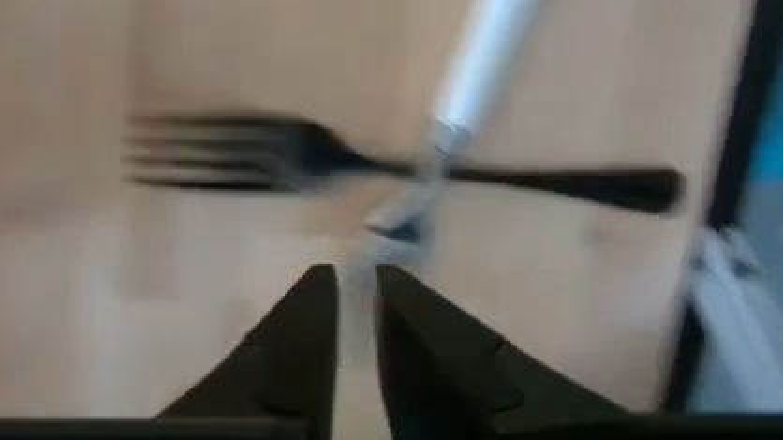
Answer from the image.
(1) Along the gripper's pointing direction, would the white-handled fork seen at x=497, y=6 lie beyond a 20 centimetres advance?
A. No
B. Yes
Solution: A
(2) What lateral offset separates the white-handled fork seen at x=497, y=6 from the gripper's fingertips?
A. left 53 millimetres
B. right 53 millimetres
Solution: B
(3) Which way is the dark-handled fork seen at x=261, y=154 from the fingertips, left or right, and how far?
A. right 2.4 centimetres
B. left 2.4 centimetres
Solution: B
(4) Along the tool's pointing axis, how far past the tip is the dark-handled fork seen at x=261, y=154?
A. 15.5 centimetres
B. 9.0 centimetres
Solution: B
